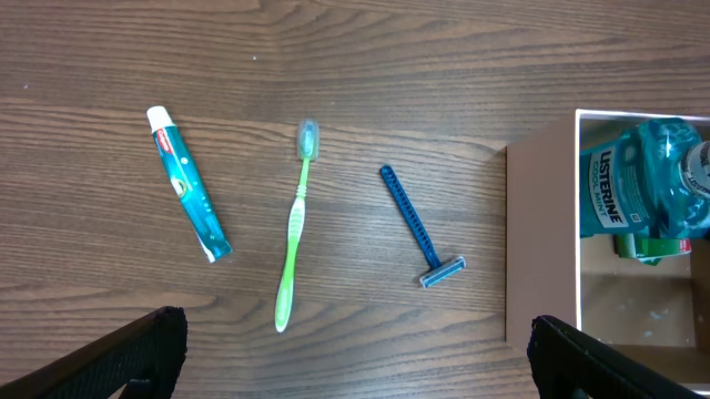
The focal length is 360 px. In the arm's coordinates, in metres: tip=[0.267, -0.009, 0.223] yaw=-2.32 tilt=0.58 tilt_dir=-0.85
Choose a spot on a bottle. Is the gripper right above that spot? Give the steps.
Bottle: at (645, 178)
Where the gripper would land: (337, 269)
Error right in the picture ≈ 0.182 m
Error up in the picture ≈ 0.063 m
Picture right, in the arm's axes = (cos(yaw), sin(yaw)) = (cos(-2.32), sin(-2.32)) = (-0.681, -0.732)
Picture up, in the arm's axes = (-sin(yaw), cos(yaw)) = (0.732, -0.681)
Move = error right × picture right + error up × picture up = 0.182 × (-0.681, -0.732) + 0.063 × (0.732, -0.681) = (-0.078, -0.176) m
Target = tip + move = (0.267, -0.009) + (-0.078, -0.176) = (0.189, -0.185) m
Length of the move = √((-0.078)² + (-0.176)²) = 0.193 m
Lined up (within 0.02 m)? 0.193 ≥ 0.02, so no
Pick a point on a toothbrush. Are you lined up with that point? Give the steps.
Toothbrush: at (308, 131)
Where the gripper would land: (337, 269)
Error right in the picture ≈ -0.027 m
Error up in the picture ≈ 0.120 m
Picture right, in the arm's axes = (cos(yaw), sin(yaw)) = (cos(-2.32), sin(-2.32)) = (-0.681, -0.732)
Picture up, in the arm's axes = (-sin(yaw), cos(yaw)) = (0.732, -0.681)
Move = error right × picture right + error up × picture up = -0.027 × (-0.681, -0.732) + 0.120 × (0.732, -0.681) = (0.106, -0.062) m
Target = tip + move = (0.267, -0.009) + (0.106, -0.062) = (0.373, -0.071) m
Length of the move = √(0.106² + (-0.062)²) = 0.123 m
Lined up (within 0.02 m)? 0.123 ≥ 0.02, so no
